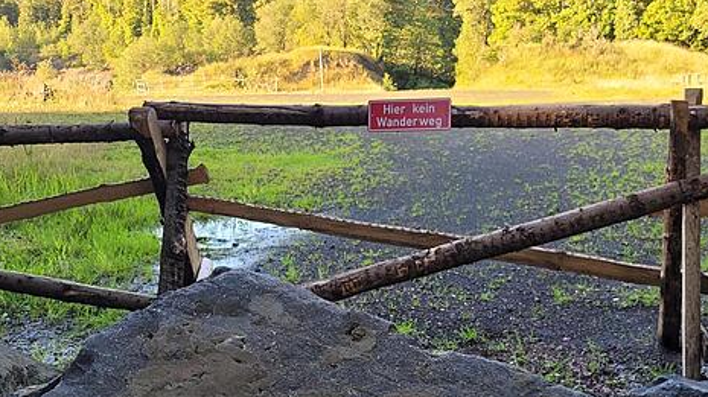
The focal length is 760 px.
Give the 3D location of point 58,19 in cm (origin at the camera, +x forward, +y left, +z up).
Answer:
(3680, 1380, 843)

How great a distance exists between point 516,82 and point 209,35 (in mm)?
13015

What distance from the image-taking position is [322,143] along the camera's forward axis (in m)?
16.8

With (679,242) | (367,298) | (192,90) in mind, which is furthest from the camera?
(192,90)

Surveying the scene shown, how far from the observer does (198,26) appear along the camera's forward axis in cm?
3394

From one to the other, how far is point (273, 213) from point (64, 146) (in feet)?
31.2

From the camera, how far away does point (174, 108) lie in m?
3.61

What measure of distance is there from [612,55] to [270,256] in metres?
28.0

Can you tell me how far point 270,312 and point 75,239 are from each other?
5934 mm

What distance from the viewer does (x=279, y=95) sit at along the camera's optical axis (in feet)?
75.6

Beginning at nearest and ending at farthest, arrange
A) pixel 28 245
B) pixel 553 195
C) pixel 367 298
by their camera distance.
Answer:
pixel 367 298, pixel 28 245, pixel 553 195

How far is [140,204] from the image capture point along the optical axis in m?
9.21

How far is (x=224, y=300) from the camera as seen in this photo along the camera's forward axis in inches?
94.5

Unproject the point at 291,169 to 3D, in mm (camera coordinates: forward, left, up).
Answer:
(12601, 1014, 475)

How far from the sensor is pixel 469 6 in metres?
35.6

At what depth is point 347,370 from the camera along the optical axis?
7.09 ft

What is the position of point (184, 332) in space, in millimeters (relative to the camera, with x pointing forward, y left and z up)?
(2289, 498, -397)

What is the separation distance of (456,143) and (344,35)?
1664 centimetres

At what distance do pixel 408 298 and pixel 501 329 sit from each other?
0.96 metres

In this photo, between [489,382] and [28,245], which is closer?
[489,382]

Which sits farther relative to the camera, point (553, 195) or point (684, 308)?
point (553, 195)

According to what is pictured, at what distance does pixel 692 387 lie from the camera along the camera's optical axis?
2.65 meters

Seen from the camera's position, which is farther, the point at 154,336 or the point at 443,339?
the point at 443,339
